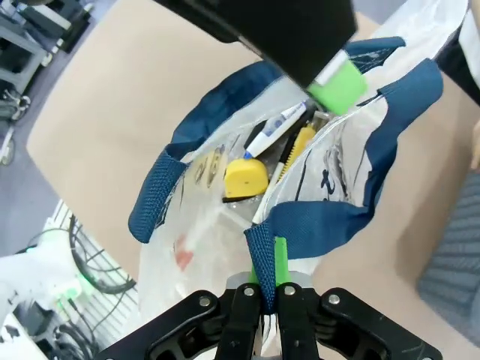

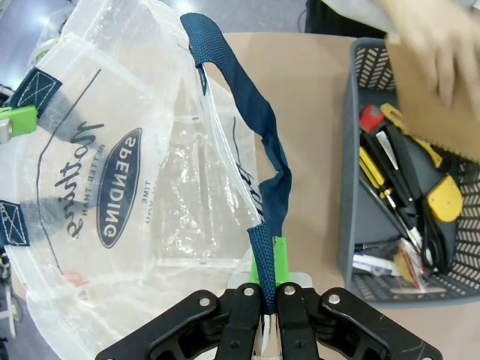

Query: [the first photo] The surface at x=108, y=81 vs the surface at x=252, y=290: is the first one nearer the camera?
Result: no
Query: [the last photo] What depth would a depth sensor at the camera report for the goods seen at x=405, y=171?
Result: 0.335 m
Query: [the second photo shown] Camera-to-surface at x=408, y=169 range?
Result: 0.336 m
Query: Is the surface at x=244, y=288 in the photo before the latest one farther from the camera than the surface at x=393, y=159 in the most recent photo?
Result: no
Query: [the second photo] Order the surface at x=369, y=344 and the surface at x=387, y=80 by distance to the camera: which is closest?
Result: the surface at x=369, y=344
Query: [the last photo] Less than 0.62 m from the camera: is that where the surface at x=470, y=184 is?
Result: yes
